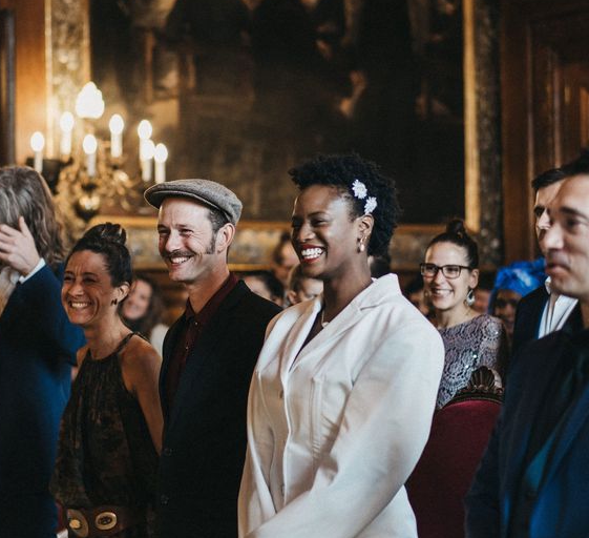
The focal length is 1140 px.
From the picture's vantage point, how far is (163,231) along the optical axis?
334 cm

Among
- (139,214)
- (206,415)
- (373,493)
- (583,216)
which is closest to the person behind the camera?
(583,216)

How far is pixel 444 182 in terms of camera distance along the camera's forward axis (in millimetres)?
10565

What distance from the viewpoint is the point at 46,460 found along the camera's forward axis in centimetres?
404

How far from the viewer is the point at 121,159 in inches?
340

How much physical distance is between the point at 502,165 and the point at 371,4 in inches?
76.8

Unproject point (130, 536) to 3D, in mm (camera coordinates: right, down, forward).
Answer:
(-508, 829, 3518)

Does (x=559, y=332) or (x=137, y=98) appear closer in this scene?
(x=559, y=332)

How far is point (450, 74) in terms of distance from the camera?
10.6m

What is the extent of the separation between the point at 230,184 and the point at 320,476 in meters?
7.12

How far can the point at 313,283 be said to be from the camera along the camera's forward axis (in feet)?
18.4

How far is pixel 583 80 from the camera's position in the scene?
32.6 feet

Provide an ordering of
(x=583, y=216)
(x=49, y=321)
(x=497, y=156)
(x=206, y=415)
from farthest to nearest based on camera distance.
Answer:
1. (x=497, y=156)
2. (x=49, y=321)
3. (x=206, y=415)
4. (x=583, y=216)

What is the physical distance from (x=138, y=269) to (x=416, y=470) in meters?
5.79

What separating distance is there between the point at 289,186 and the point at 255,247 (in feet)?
2.13

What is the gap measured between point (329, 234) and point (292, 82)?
286 inches

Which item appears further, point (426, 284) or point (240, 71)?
point (240, 71)

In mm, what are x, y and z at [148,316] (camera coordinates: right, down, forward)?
(-981, 321, 7625)

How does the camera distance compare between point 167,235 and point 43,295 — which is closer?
point 167,235

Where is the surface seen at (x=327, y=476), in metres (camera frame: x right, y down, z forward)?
(0.07, 0.48, 2.62)

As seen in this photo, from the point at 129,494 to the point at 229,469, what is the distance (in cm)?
48

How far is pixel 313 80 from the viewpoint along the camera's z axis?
1006 centimetres

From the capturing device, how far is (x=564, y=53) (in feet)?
33.1
